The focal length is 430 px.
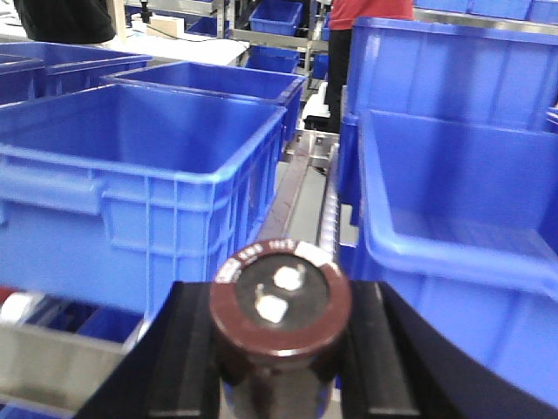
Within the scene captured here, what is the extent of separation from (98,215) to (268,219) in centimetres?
36.8

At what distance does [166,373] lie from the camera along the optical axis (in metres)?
0.08

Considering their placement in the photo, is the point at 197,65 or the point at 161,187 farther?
the point at 197,65

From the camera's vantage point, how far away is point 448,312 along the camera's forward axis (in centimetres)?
32.1

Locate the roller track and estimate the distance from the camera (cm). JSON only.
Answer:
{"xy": [330, 210], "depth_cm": 77.7}

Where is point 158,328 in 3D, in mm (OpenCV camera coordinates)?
(-24, 27, 91)

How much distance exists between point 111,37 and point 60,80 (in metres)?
0.98

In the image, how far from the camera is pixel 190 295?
0.10 m

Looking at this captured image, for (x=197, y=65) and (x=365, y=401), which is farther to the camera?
(x=197, y=65)

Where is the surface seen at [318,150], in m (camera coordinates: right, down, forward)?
(0.113, -0.124, 1.221)

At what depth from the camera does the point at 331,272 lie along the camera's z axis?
96 millimetres

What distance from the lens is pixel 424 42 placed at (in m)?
0.68

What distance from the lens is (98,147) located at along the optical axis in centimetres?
72.9

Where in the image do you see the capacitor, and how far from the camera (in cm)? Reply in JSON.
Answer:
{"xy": [281, 324], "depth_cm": 8.7}

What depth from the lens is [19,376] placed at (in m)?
0.42

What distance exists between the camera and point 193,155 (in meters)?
0.79

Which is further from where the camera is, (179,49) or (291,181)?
(179,49)

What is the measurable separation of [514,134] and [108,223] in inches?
23.22

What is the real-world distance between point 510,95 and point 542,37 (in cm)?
9.0
